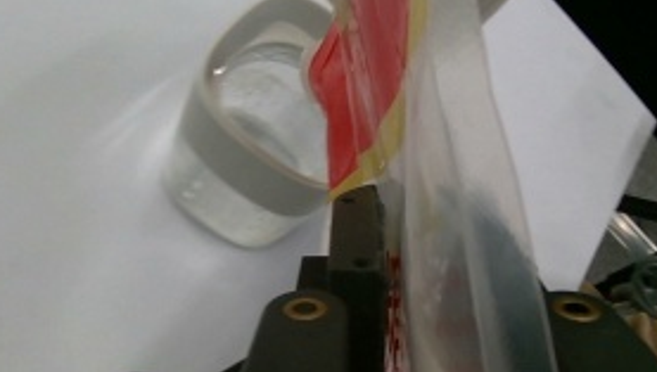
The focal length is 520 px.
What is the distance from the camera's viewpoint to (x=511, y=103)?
1.281 feet

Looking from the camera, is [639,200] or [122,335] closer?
[122,335]

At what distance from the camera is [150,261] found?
25.5 centimetres

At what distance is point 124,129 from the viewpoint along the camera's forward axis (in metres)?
0.27

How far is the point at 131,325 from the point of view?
0.795 ft

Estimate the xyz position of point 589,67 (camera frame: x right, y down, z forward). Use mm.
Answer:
(226, -102, 440)

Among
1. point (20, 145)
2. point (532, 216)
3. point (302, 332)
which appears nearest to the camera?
point (302, 332)

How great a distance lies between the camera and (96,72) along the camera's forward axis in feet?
0.91

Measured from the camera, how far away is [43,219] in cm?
24.4

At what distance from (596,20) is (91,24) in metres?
1.01

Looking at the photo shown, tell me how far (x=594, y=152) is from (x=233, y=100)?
299mm

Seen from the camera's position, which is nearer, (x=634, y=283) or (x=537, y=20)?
(x=537, y=20)

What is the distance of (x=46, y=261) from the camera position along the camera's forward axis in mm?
238

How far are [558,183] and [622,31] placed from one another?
2.595 ft

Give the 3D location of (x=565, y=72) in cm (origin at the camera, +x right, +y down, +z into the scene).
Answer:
(19.8, -9.5, 42.6)

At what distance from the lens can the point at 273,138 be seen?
0.984 feet

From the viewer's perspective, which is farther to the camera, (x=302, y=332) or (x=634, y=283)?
(x=634, y=283)

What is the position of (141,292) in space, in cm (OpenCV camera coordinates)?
(-9.0, 5.2, 24.9)

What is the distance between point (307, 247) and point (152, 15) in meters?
0.16

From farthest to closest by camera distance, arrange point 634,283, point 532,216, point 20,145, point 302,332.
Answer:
point 634,283, point 532,216, point 20,145, point 302,332

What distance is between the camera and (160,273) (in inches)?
10.05

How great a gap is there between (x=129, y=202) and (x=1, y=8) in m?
0.12

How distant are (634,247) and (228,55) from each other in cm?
137.0
